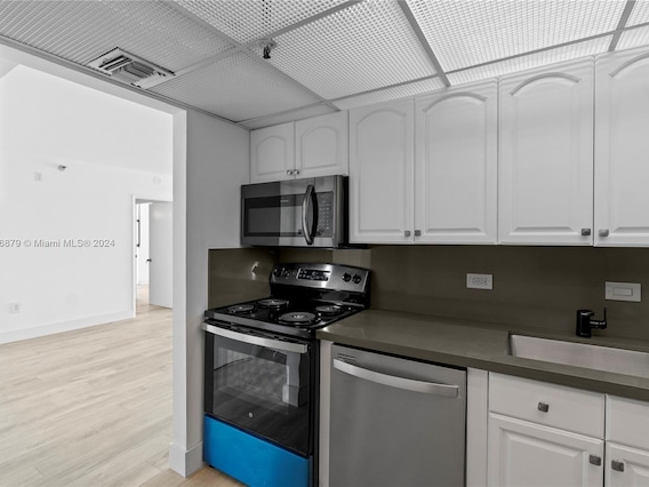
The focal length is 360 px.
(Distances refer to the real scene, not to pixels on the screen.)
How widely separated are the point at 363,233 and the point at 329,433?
105 cm

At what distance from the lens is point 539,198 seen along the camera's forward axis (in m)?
1.57

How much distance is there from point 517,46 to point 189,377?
2.37 metres

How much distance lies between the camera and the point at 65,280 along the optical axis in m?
5.10

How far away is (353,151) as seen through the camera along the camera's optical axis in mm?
2076

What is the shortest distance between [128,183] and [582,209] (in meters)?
6.15

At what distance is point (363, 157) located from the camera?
2.04m

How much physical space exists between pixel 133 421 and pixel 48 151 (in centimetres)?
381

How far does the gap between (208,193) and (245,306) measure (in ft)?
2.46

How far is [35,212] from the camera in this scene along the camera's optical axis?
189 inches

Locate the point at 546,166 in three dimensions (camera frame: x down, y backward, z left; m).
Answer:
(-0.34, -1.55, -0.98)

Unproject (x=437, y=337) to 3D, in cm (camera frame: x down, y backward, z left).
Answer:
(44, -166, -53)

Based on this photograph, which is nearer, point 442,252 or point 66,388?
point 442,252

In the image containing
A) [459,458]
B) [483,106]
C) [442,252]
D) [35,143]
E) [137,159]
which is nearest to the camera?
[459,458]

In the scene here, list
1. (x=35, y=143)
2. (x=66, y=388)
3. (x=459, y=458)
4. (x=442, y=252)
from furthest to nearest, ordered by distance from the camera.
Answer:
(x=35, y=143), (x=66, y=388), (x=442, y=252), (x=459, y=458)

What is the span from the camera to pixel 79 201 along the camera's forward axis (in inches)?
207

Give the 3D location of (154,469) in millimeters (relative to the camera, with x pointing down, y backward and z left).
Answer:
(1333, -2139, 999)

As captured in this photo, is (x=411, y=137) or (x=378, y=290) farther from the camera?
(x=378, y=290)

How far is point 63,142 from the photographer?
431 cm

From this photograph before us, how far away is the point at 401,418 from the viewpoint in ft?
5.05

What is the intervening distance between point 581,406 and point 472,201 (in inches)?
36.9

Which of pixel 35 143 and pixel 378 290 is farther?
pixel 35 143

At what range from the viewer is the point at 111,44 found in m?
1.48
